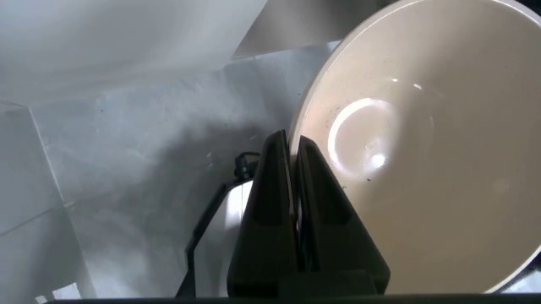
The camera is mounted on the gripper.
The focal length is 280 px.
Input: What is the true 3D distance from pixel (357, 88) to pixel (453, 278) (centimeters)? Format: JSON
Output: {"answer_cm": 11.4}
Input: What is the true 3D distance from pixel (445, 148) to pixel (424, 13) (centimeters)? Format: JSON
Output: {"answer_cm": 8.1}
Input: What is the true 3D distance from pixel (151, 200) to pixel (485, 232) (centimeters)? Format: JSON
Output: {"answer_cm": 70.5}
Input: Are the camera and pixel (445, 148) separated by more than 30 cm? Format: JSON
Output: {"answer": false}
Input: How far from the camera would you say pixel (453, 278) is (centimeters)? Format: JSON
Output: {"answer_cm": 14.3}
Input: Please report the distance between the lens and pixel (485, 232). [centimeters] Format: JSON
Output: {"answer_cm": 14.8}
